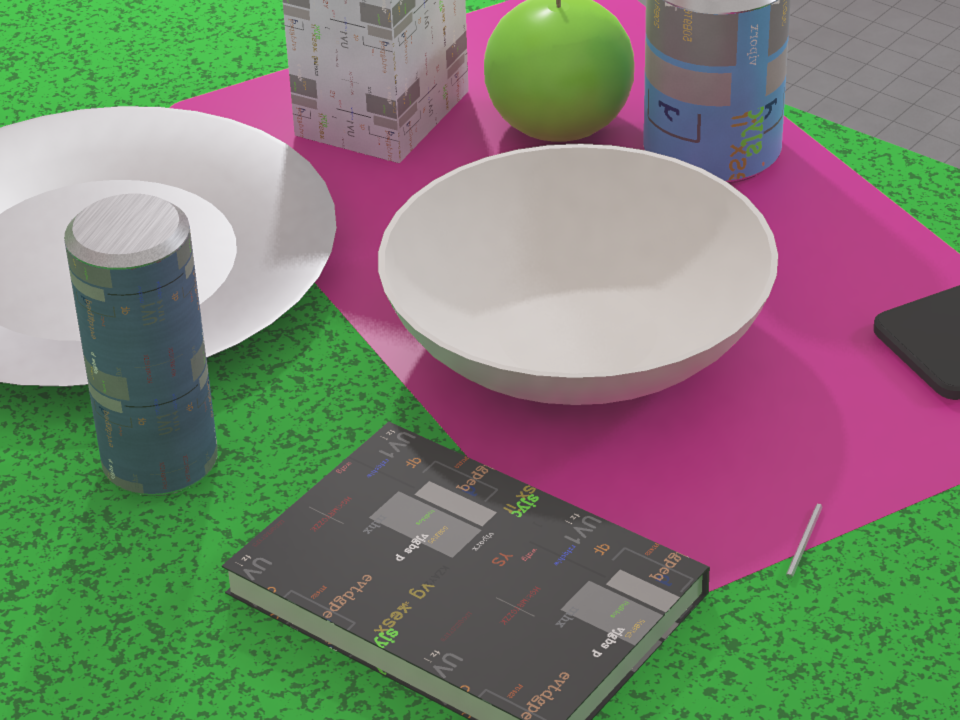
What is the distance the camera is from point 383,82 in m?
1.251

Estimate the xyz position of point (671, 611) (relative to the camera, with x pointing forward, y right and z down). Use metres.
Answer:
(0.991, 0.080, 0.105)

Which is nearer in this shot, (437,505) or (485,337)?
(437,505)

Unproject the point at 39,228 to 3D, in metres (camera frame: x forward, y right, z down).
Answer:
(1.234, -0.228, -0.068)

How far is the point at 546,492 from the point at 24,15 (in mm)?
533

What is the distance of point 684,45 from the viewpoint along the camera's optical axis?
1.204 m

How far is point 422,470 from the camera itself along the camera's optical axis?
1056 mm

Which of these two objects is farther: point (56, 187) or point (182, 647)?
point (56, 187)

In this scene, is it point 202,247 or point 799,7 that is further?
point 799,7

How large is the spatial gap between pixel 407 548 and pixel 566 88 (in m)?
0.327

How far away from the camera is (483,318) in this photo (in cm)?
116.1

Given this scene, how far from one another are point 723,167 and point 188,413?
0.345 meters

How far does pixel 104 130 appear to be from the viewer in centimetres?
128.8

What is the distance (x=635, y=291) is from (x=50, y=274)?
0.968 feet

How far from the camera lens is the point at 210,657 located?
991 mm

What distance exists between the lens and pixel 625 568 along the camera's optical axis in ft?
3.289

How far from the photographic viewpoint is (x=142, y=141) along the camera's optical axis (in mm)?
1282
